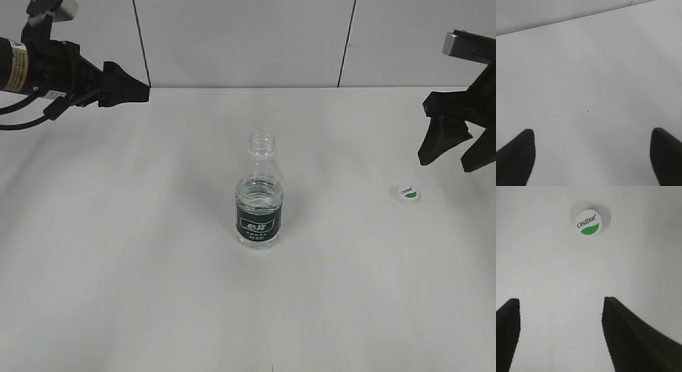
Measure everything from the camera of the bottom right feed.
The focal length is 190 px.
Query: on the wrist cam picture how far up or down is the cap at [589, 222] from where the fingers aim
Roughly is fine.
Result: Approximately 4cm up.
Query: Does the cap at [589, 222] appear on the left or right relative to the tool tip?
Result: Confirmed: right.
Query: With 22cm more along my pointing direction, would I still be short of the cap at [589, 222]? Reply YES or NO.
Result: NO
